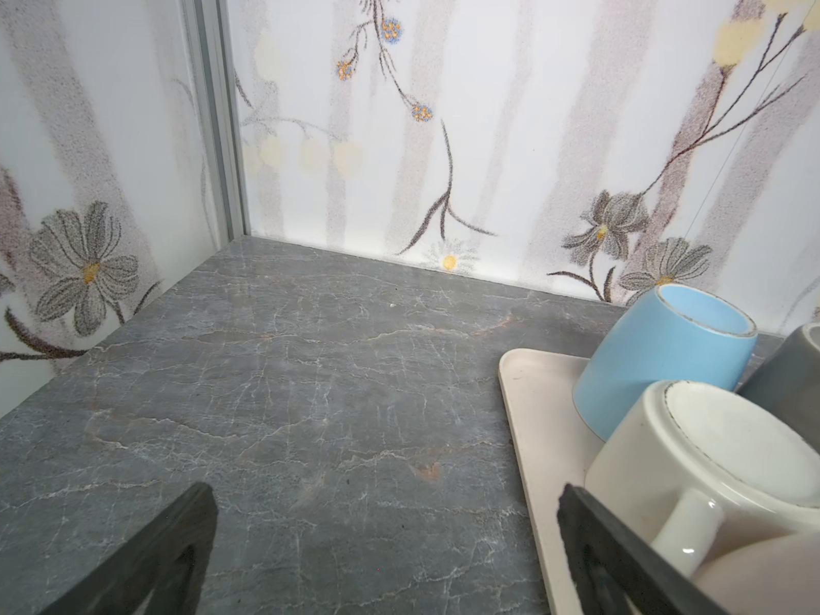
In this wrist camera shot, should the light blue mug at 681,336 be moved to the right or to the left to line up with the gripper?
=> Left.
which way do i move the gripper sideways to get away from the white mug at 704,472?
=> Left.
Which sideways move, left or right, lines the gripper up with the dark grey mug at 794,385?
=> Right.
